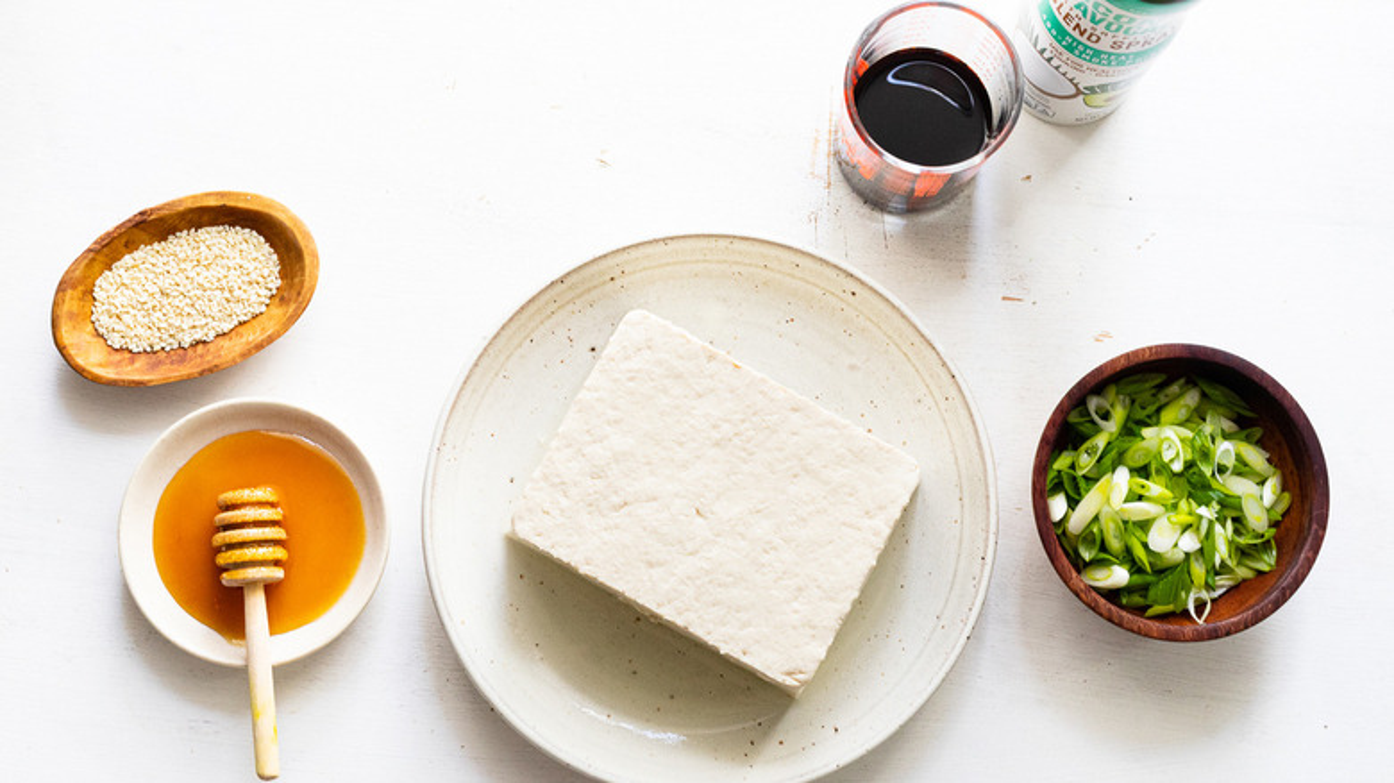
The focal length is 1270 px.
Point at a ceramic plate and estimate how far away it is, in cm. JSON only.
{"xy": [181, 454], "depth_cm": 49.3}
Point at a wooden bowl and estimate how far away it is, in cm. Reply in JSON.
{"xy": [1275, 438], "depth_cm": 47.6}
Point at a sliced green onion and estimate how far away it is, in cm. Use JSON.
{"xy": [1166, 494], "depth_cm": 46.6}
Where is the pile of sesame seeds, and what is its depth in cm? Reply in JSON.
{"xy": [184, 288], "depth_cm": 50.6}
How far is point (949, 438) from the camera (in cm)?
47.9
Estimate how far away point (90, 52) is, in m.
0.524
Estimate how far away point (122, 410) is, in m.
0.508
